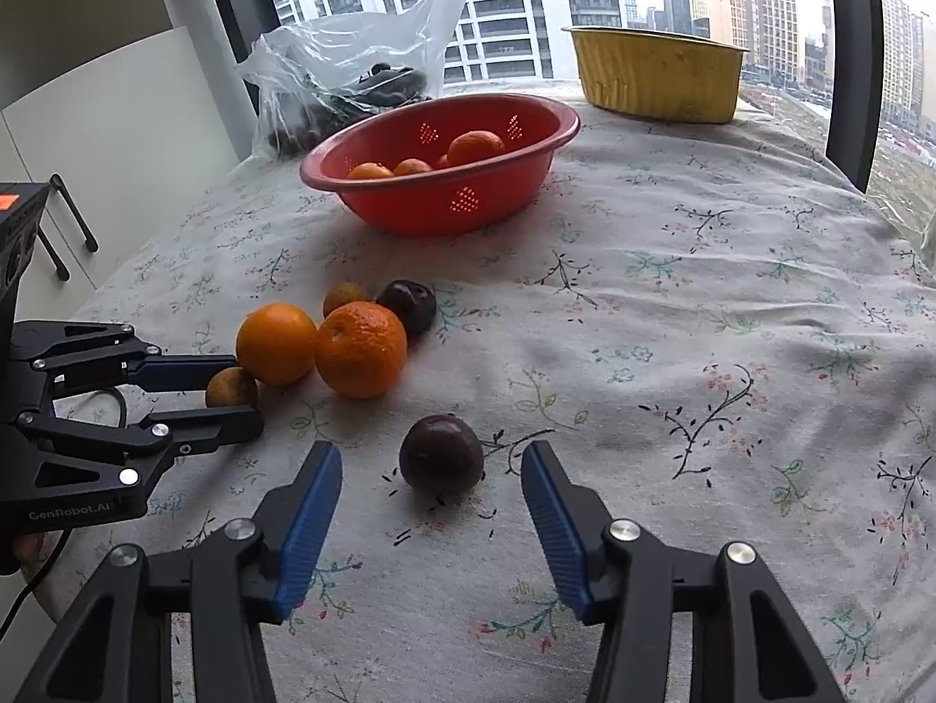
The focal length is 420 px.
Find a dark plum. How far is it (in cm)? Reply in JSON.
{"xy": [441, 452], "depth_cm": 13.0}
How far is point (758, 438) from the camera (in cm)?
11.6
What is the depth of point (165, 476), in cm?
17.1
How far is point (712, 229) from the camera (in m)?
0.212
